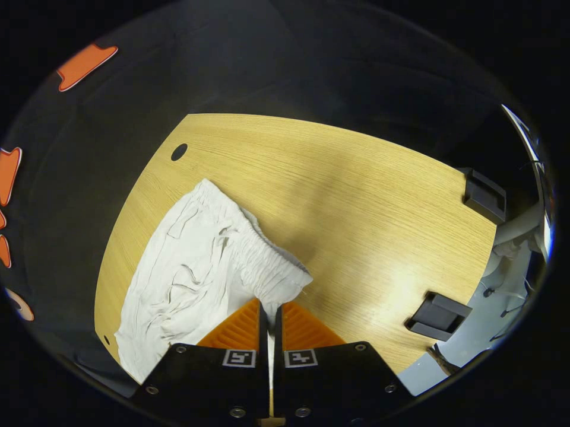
depth to the table at (361,196): 23.5 cm
deeper of the point at (295,88) and the trousers at (195,267): the point at (295,88)
distance the point at (409,256) to the trousers at (195,267): 29.8 cm
the point at (350,101) distance from viewpoint: 62.9 cm
the point at (315,161) camera range: 27.4 cm
the point at (409,256) depth value: 18.9 cm
depth to the point at (170,225): 29.3 cm
the point at (276,281) depth value: 14.3 cm
